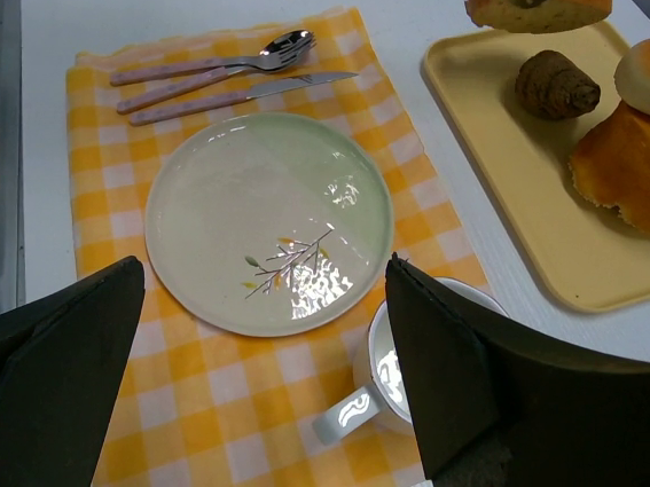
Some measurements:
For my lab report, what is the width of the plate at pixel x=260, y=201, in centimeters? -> Just about 21.0 cm.
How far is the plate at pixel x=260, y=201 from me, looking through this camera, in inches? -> Somewhere near 15.6 in.
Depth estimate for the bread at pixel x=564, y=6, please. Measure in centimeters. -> I'd estimate 36.9 cm.
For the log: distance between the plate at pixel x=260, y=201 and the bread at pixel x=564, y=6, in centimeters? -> Straight line: 30.2 cm.
